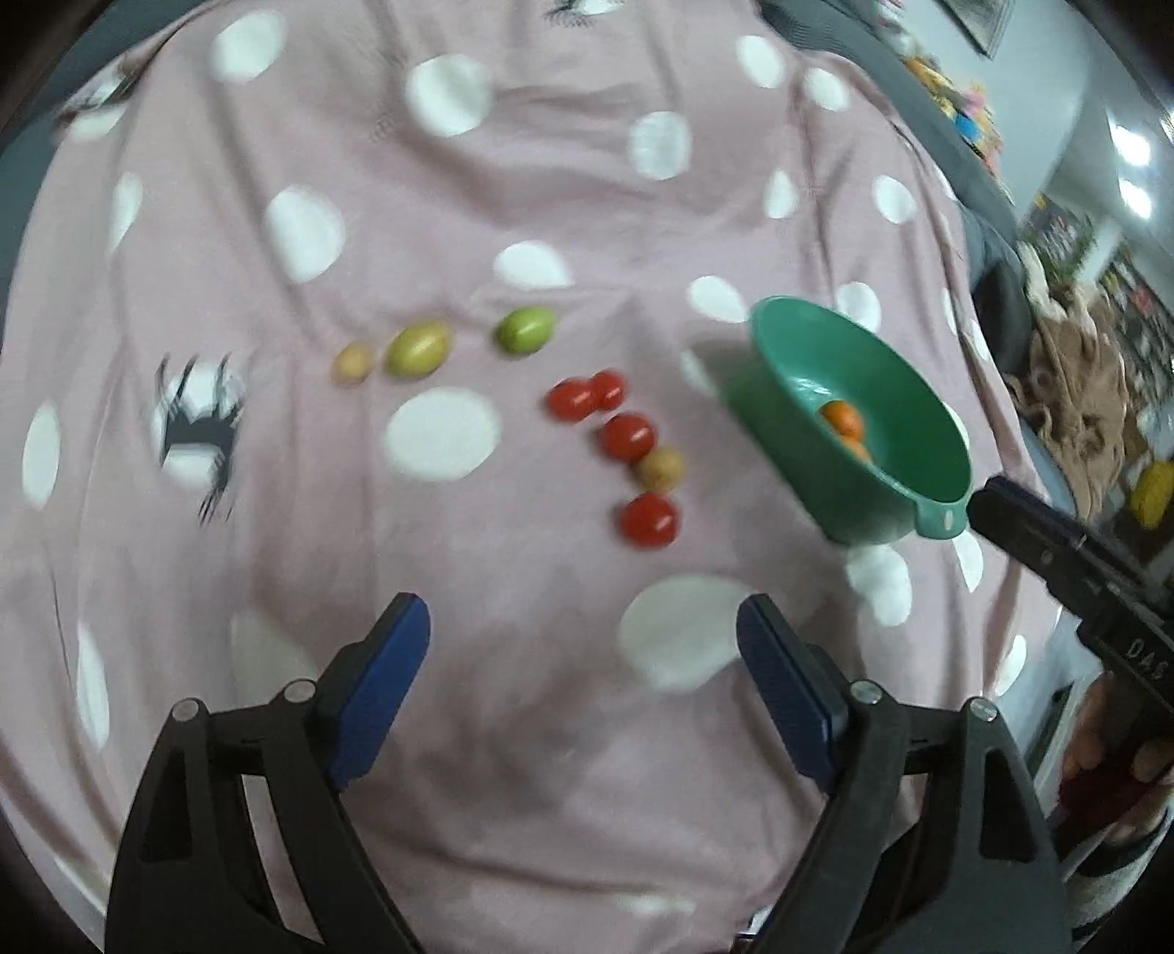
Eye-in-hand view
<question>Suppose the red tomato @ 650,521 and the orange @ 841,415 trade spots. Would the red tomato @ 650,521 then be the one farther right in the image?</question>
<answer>yes</answer>
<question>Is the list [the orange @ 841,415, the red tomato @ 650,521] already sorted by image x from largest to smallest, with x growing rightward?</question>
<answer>yes</answer>
